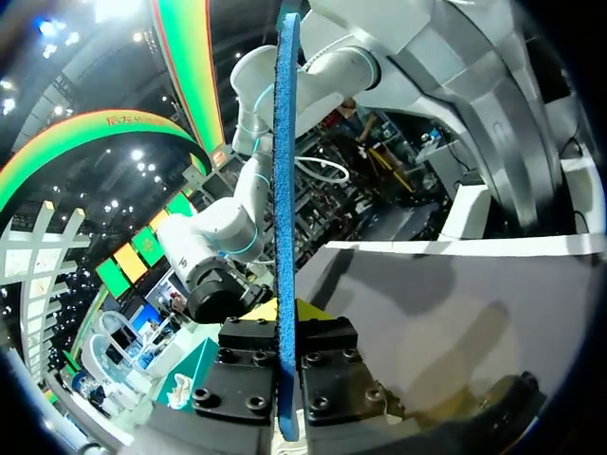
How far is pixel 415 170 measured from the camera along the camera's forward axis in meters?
1.794

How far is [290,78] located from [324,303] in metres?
0.579

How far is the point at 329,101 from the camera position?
301mm

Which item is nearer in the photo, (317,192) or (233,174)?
(233,174)

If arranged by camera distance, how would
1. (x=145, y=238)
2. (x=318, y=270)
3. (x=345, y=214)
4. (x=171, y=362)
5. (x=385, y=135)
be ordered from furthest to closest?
1. (x=145, y=238)
2. (x=171, y=362)
3. (x=345, y=214)
4. (x=385, y=135)
5. (x=318, y=270)

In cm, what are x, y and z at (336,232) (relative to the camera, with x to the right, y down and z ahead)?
(57.6, 8.3, 291.6)

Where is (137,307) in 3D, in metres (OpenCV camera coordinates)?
(-5.500, 2.773, 4.854)

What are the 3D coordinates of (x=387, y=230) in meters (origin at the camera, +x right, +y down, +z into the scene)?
(1.054, 0.044, 2.179)

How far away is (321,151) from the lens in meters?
2.640

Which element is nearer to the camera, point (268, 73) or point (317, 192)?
point (268, 73)

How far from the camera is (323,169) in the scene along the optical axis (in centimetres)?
263.1

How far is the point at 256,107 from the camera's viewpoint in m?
0.303

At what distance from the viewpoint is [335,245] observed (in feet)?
2.952

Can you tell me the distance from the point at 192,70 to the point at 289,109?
5149 millimetres

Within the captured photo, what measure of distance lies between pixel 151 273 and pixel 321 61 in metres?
7.482

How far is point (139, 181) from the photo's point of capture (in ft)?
15.478

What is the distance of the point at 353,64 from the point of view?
0.997ft

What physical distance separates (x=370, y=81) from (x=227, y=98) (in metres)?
6.236

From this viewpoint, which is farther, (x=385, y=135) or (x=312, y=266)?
(x=385, y=135)

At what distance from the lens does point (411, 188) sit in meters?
2.076

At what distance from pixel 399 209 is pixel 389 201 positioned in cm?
42.7

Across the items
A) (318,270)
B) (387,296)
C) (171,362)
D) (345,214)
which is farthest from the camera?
(171,362)

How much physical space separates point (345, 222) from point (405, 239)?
51.50 inches
